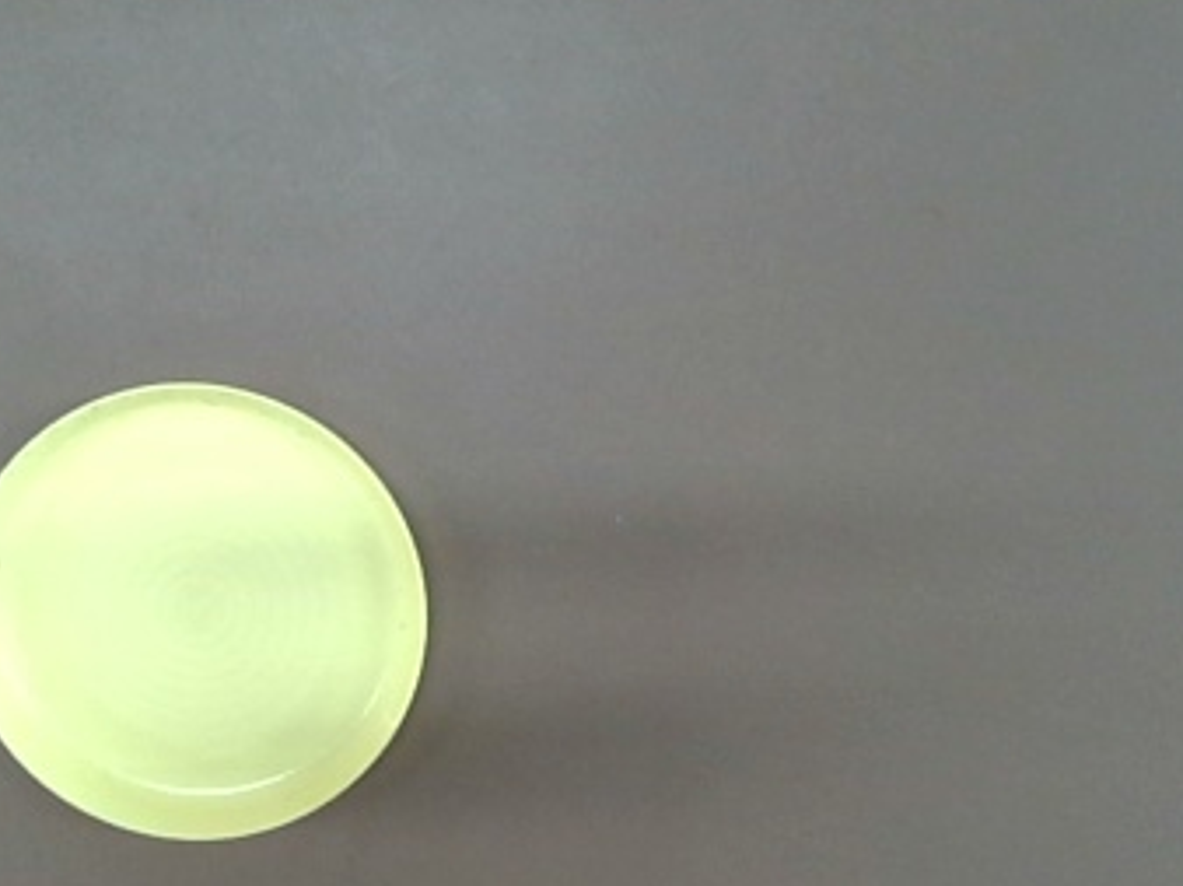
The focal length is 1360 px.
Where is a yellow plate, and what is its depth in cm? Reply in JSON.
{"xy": [194, 572], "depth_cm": 54.4}
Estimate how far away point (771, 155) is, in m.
0.519
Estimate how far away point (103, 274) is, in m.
0.527
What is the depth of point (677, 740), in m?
0.562
